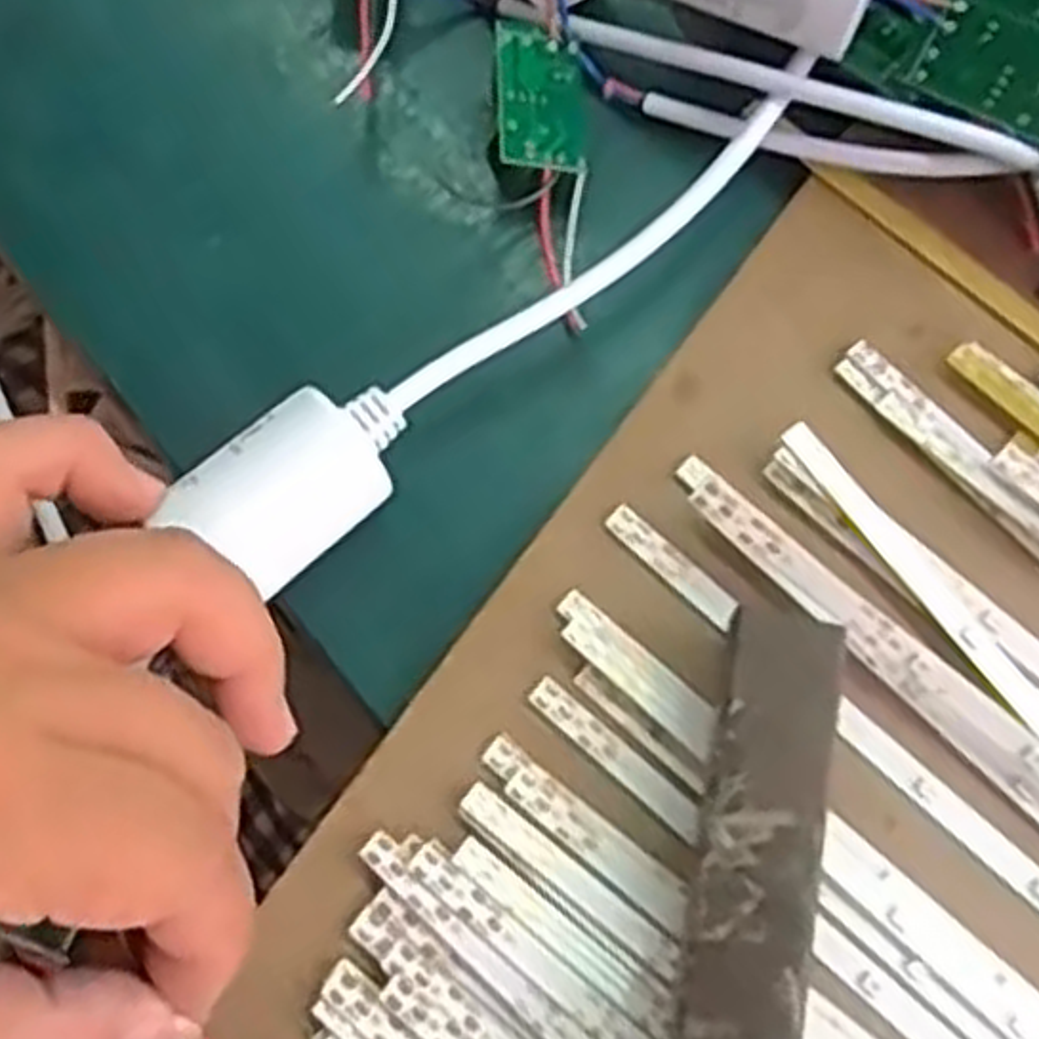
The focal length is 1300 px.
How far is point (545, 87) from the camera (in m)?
0.301
